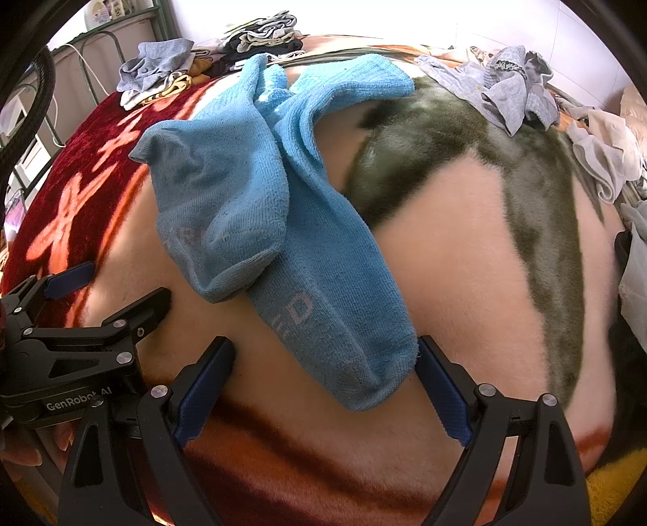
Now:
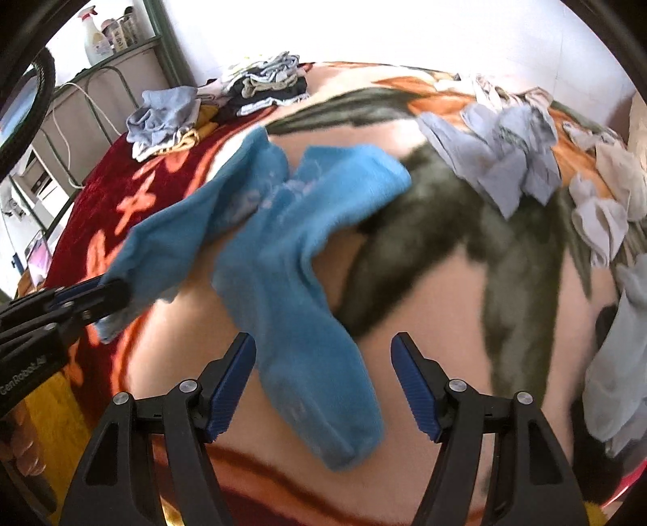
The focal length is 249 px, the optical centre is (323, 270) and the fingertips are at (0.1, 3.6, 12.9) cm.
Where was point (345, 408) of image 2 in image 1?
[358, 309]
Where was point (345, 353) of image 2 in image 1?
[355, 235]
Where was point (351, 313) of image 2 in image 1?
[359, 200]
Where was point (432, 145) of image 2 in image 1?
[432, 77]
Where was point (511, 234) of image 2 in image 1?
[519, 150]
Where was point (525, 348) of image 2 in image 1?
[555, 256]
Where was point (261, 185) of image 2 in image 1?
[258, 90]
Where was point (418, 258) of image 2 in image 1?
[430, 153]
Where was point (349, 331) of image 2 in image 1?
[358, 212]
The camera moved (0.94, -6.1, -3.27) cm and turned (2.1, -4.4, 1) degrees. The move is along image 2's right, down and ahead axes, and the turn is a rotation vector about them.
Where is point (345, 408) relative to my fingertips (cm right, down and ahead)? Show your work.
Match in image 1: (358, 309)
Lens distortion: too large to triangulate
Estimated depth: about 12.6 cm
Right of the camera: about 1.2 cm
Down from the camera: about 7.8 cm
Offset = (right, down, depth) - fingertips = (1.2, 7.8, 12.6) - (0.1, 3.6, 12.9) = (1.1, 4.2, -0.3) cm
Between the fingers? no
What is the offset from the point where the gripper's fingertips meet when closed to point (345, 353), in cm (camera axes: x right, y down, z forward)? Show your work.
Match in image 1: (355, 235)
Lens distortion: small
With the camera's turn undone = (355, 235) rotated by (-2.1, 4.4, -1) degrees = (374, 243)
Disparity in y = 243 - 353 = -110 px
Pixels from centre = 243 - 270 = -27 px
Depth = (focal length * move down - pixels from centre * move ahead) / disparity = (249 * (-6.1) - (-27) * (-3.27)) / (-110) = (-1518.9 - 88.29) / (-110) = -1607.19 / (-110) = 14.6 cm
Right of the camera: about 1.4 cm
Down from the camera: about 5.0 cm
Offset = (right, down, depth) - fingertips = (1.4, 5.0, 14.6) - (0.1, 3.6, 12.9) = (1.3, 1.4, 1.7) cm
Between the fingers? maybe
